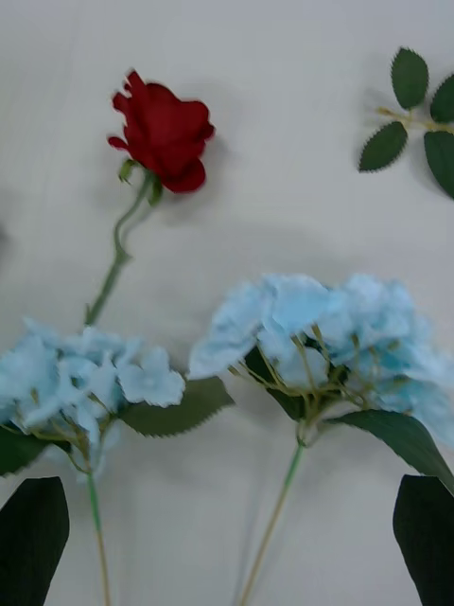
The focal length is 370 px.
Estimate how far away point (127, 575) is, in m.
0.302
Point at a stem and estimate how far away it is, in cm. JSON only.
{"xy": [298, 451], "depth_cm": 28.6}
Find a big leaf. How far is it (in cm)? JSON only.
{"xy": [198, 402], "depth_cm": 30.7}
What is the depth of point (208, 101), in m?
0.339
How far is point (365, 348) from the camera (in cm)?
23.4
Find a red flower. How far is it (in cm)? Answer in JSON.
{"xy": [165, 135], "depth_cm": 28.3}
